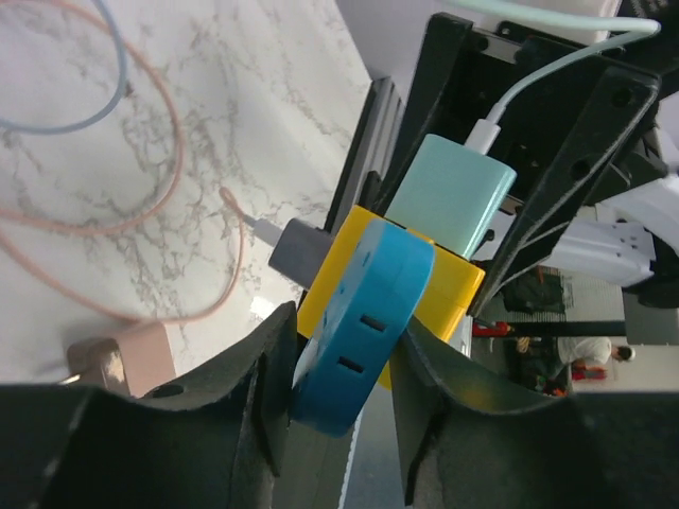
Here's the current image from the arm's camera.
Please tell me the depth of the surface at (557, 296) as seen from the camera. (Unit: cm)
389.2 centimetres
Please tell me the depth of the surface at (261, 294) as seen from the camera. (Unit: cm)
35.8 centimetres
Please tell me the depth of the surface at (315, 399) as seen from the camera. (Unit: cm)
11.3 centimetres
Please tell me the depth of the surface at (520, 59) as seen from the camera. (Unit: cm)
20.0 centimetres
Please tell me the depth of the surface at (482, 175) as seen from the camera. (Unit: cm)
17.0 centimetres
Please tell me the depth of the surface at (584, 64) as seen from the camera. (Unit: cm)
18.6 centimetres
